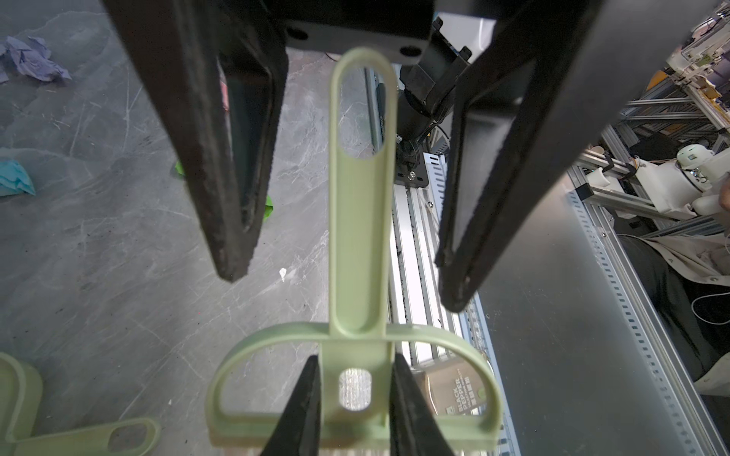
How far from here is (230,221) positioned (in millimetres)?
65

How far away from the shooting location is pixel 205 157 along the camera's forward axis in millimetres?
54

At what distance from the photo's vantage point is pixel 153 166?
26.7 cm

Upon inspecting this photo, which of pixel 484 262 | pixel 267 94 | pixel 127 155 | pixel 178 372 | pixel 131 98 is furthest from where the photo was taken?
pixel 131 98

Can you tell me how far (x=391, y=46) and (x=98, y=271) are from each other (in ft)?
0.922

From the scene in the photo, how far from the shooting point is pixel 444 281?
77 millimetres

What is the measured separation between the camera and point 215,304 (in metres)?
0.238

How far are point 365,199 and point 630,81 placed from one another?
0.191ft

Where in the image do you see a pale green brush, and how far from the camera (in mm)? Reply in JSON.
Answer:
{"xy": [357, 236], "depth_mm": 80}

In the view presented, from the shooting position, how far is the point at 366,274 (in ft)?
0.267

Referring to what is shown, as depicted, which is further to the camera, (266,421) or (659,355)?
(659,355)

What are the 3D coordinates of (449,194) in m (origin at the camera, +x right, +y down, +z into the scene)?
(0.031, -0.009, 0.085)

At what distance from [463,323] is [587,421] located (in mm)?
208

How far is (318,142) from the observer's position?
1.189ft

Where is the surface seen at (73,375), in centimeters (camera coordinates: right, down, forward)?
(-20.8, 10.4, 18.7)

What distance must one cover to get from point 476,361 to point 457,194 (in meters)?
0.051

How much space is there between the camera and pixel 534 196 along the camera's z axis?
55 mm

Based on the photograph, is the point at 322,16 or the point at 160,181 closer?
the point at 322,16
